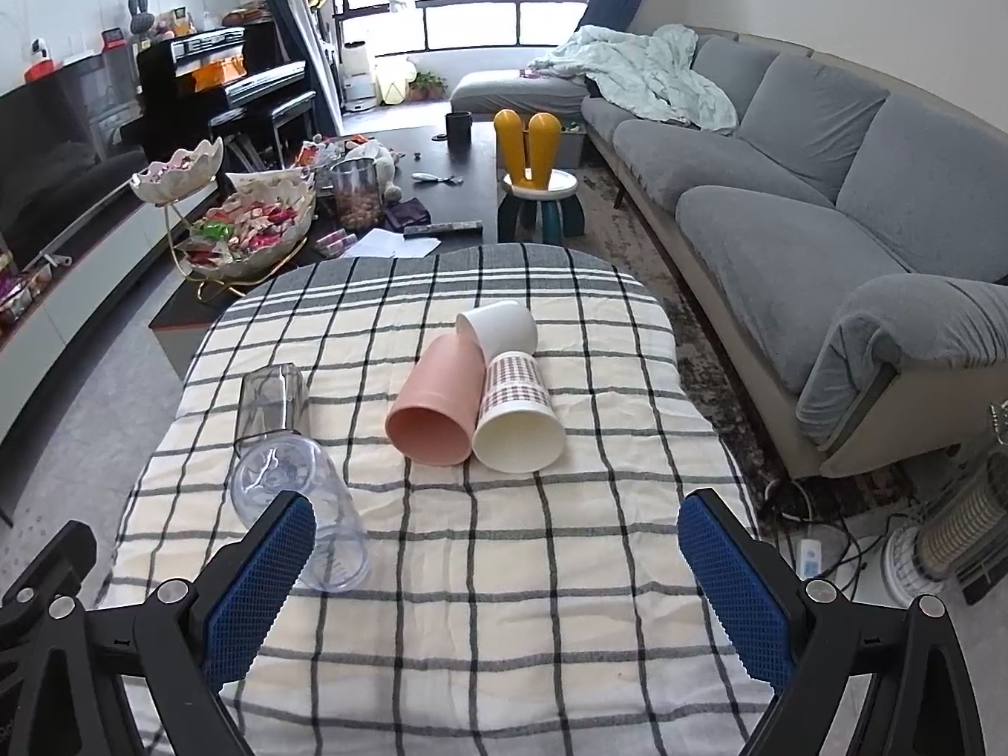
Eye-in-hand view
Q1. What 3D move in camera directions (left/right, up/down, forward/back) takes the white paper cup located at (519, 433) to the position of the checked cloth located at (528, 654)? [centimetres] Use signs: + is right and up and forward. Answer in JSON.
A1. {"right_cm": 0.3, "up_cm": -14.3, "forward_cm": -8.8}

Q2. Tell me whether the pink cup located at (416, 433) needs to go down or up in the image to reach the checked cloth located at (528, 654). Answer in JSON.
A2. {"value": "down"}

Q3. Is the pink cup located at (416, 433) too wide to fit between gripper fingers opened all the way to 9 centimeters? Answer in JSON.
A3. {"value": false}

